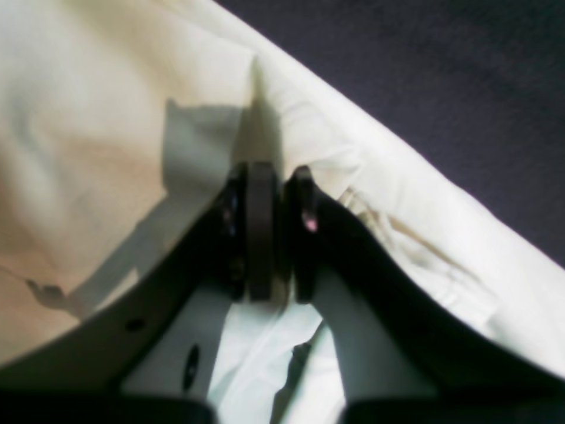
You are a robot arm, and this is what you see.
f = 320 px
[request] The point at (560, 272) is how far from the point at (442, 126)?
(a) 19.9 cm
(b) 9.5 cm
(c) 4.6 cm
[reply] b
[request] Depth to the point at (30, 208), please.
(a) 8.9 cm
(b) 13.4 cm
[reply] b
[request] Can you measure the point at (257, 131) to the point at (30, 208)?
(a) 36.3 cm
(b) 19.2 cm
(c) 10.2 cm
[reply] c
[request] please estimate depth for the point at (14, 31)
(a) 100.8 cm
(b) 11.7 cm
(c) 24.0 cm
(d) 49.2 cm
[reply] b
